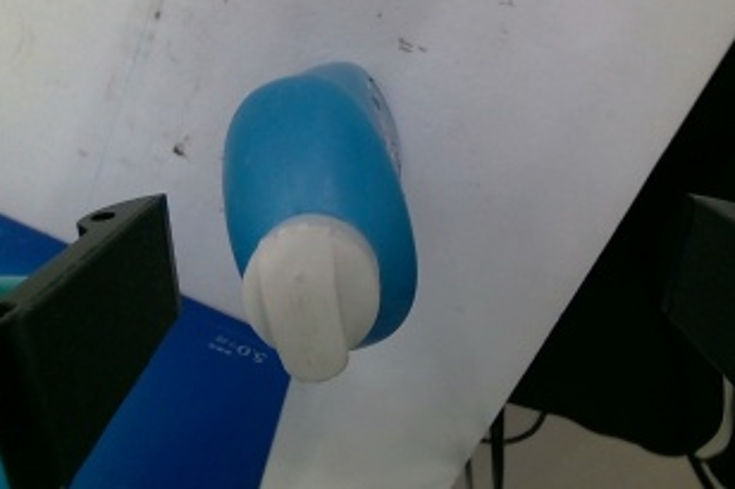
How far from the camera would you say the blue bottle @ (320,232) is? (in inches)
about 4.9 inches
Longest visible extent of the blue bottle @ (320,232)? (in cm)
about 8.2 centimetres
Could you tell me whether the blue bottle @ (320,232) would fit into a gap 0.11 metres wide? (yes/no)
yes
